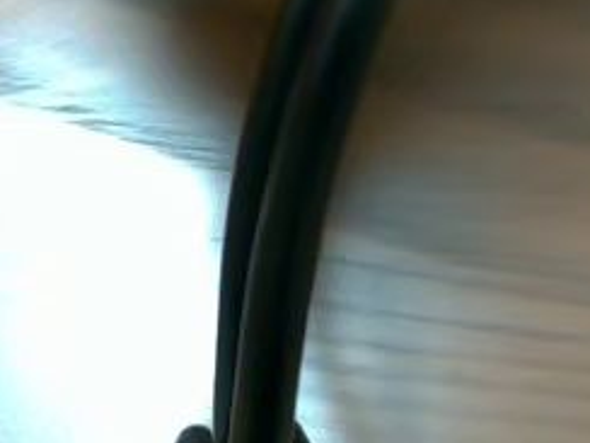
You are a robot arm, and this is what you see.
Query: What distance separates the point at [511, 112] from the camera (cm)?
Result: 9.6cm.
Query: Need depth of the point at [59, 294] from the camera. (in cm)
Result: 10.9cm.
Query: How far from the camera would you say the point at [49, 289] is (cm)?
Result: 10.9cm.
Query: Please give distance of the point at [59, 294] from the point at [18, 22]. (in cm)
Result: 3.9cm.
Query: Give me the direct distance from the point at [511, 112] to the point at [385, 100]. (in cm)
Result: 1.5cm.
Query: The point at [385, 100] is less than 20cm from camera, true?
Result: Yes.
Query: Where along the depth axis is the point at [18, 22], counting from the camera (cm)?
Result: 8.9cm.
